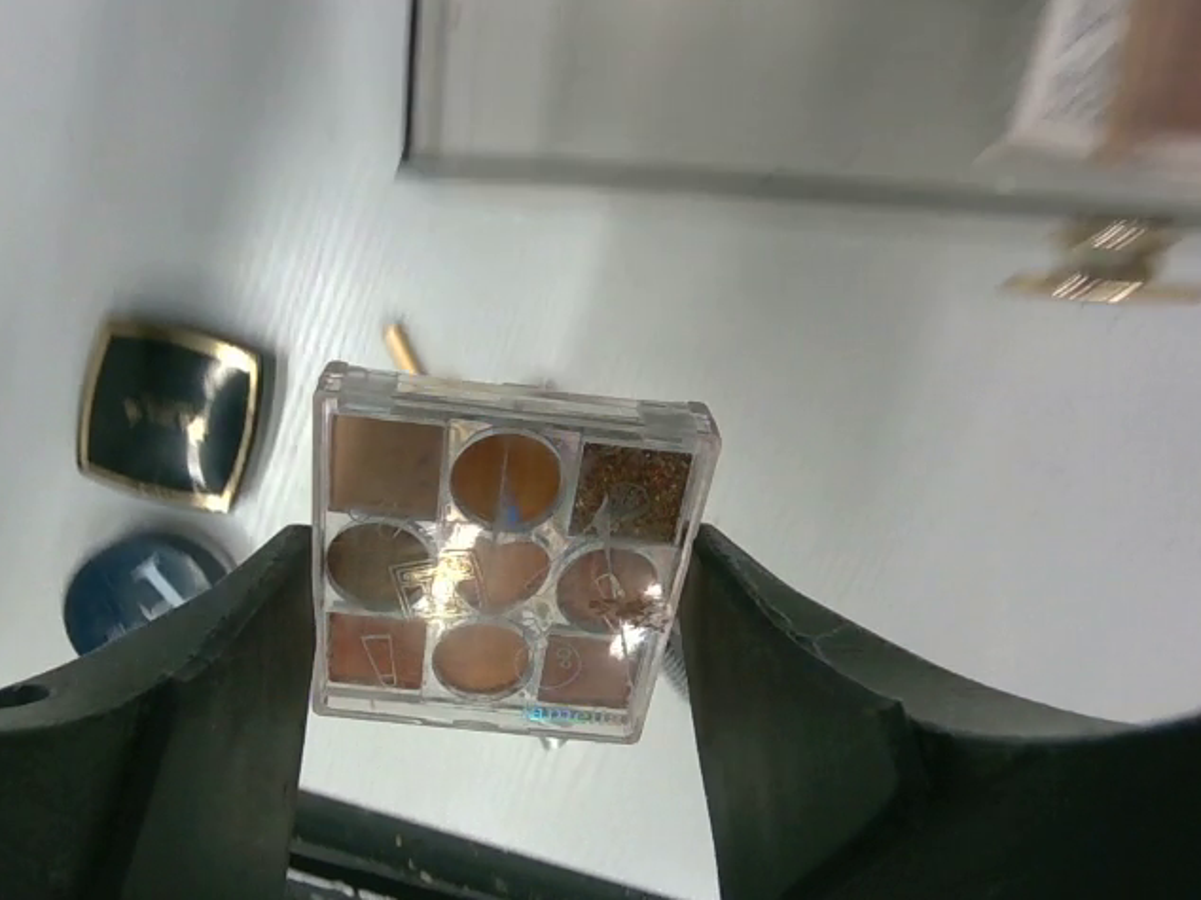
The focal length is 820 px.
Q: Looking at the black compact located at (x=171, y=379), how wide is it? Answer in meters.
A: 0.065
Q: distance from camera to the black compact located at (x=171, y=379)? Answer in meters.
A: 0.305
